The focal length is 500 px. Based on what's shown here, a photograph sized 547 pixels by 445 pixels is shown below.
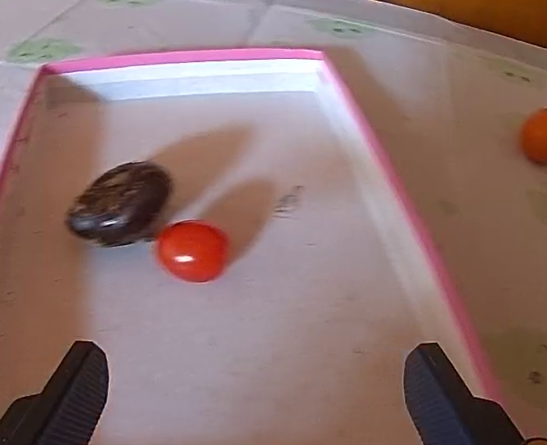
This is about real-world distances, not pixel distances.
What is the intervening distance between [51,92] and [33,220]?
0.357 feet

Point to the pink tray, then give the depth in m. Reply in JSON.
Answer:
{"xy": [313, 297], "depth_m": 0.219}

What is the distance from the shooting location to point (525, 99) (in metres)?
0.387

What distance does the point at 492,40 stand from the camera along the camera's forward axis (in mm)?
465

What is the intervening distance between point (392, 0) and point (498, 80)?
0.178m

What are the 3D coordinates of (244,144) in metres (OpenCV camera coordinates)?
(-0.017, -0.045, 0.290)

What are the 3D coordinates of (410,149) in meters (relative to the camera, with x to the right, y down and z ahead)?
(0.088, -0.046, 0.312)

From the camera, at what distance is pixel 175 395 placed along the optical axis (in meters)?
0.180

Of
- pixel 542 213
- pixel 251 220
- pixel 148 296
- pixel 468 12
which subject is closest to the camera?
pixel 148 296

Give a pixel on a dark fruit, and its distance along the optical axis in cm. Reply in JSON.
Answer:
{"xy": [120, 204], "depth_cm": 20.6}

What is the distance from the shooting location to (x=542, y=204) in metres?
0.293

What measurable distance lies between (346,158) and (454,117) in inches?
4.56

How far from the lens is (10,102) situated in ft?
1.020

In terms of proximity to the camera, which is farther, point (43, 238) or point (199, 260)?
point (43, 238)

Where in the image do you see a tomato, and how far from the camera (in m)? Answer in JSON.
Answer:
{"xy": [191, 251], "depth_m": 0.204}

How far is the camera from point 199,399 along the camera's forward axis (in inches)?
7.10

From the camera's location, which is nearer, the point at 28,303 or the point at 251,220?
the point at 28,303

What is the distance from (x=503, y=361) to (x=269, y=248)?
0.123 metres

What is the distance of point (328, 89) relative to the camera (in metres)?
0.308

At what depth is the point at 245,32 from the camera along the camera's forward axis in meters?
0.406
